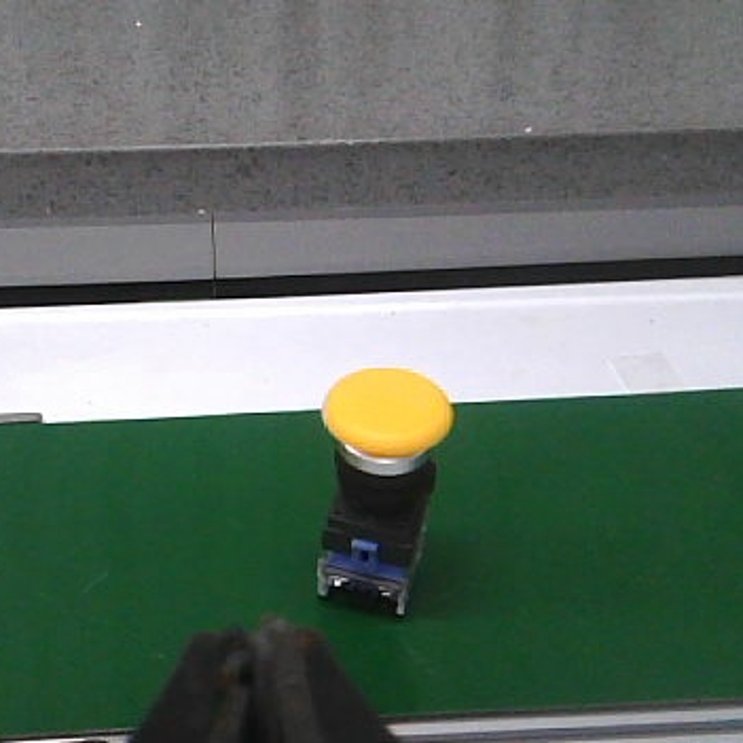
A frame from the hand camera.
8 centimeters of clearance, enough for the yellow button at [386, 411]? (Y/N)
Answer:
Y
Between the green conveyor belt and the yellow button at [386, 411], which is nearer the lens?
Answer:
The yellow button
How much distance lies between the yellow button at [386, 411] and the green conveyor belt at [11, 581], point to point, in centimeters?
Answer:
14.4 centimeters
